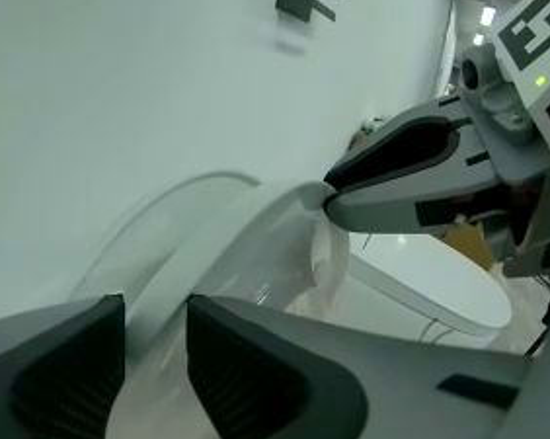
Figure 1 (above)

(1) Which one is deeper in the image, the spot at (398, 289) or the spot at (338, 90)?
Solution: The spot at (338, 90)
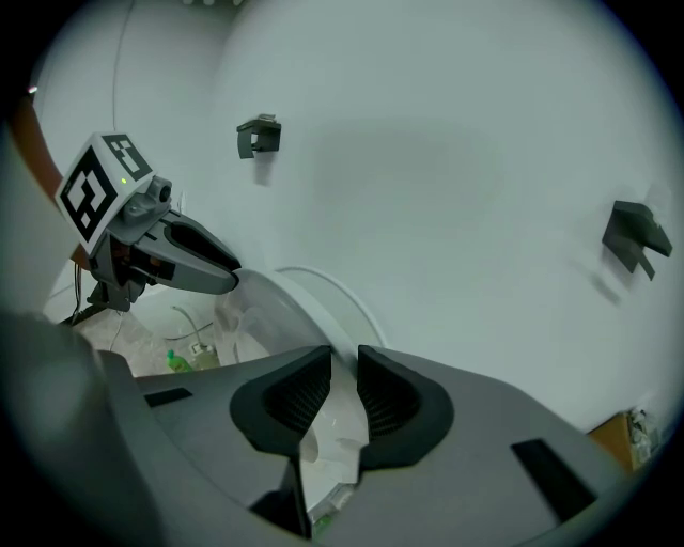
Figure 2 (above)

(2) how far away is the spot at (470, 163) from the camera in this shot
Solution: 0.240m
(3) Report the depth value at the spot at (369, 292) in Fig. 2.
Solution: 0.489m
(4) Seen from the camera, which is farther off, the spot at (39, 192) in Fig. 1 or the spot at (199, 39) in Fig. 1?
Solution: The spot at (199, 39) in Fig. 1
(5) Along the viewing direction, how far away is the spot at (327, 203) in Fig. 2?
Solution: 0.464m
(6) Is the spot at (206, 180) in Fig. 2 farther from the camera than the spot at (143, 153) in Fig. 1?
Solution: Yes
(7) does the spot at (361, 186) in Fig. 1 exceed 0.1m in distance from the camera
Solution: Yes
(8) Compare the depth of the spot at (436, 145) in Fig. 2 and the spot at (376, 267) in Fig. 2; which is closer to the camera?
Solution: The spot at (436, 145) in Fig. 2
